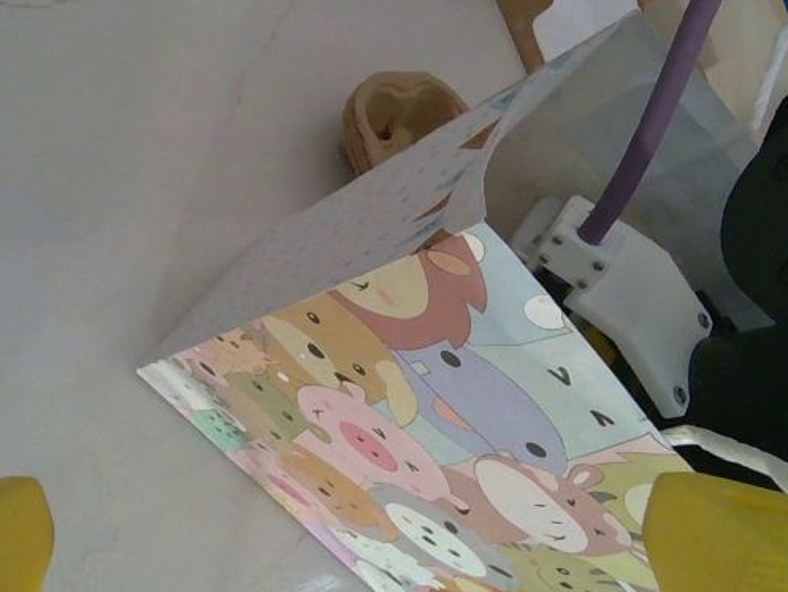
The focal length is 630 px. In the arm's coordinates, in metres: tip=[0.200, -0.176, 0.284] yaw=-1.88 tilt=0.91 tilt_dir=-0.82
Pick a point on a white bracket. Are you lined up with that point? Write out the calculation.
White bracket: pixel (633, 294)
Spot straight below the gripper: (61, 485)
Error right in the picture ≈ 0.136 m
Error up in the picture ≈ 0.061 m
Picture right, in the arm's axes = (cos(yaw), sin(yaw)) = (cos(-1.88), sin(-1.88)) = (-0.304, -0.953)
Picture up, in the arm's axes = (-sin(yaw), cos(yaw)) = (0.953, -0.304)
Move = error right * picture right + error up * picture up = 0.136 * (-0.304, -0.953) + 0.061 * (0.953, -0.304) = (0.017, -0.148) m
Target = tip + move = (0.200, -0.176) + (0.017, -0.148) = (0.217, -0.324) m
Distance to move = sqrt(0.017^2 + (-0.148)^2) = 0.149 m
Lined up (within 0.02 m)? 0.149 >= 0.02, so no
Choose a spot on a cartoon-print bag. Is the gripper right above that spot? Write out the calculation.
Cartoon-print bag: pixel (408, 397)
Spot straight below the gripper: (61, 485)
Error right in the picture ≈ 0.073 m
Error up in the picture ≈ 0.028 m
Picture right, in the arm's axes = (cos(yaw), sin(yaw)) = (cos(-1.88), sin(-1.88)) = (-0.304, -0.953)
Picture up, in the arm's axes = (-sin(yaw), cos(yaw)) = (0.953, -0.304)
Move = error right * picture right + error up * picture up = 0.073 * (-0.304, -0.953) + 0.028 * (0.953, -0.304) = (0.004, -0.078) m
Target = tip + move = (0.200, -0.176) + (0.004, -0.078) = (0.204, -0.254) m
Distance to move = sqrt(0.004^2 + (-0.078)^2) = 0.078 m
Lined up (within 0.02 m)? 0.078 >= 0.02, so no
